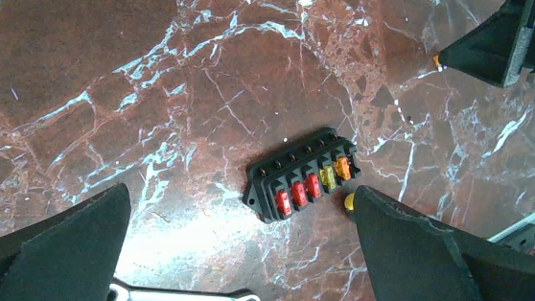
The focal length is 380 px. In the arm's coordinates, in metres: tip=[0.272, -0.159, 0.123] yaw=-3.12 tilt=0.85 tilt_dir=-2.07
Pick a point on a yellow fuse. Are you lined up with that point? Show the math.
Yellow fuse: at (328, 175)
Spot straight below the gripper: (143, 143)
Gap right in the image ≈ 0.137 m
Gap up in the image ≈ -0.033 m
Image right, in the arm's axes = (cos(yaw), sin(yaw)) = (cos(-3.12), sin(-3.12)) = (-1.000, -0.022)
Image up, in the arm's axes = (-sin(yaw), cos(yaw)) = (0.022, -1.000)
Move = gap right * image right + gap up * image up = 0.137 * (-1.000, -0.022) + (-0.033) * (0.022, -1.000) = (-0.138, 0.030) m
Target = tip + move = (0.272, -0.159) + (-0.138, 0.030) = (0.134, -0.129) m
Length of the move = sqrt((-0.138)^2 + 0.030^2) = 0.141 m
Lined up (within 0.02 m)? 0.141 >= 0.02, so no
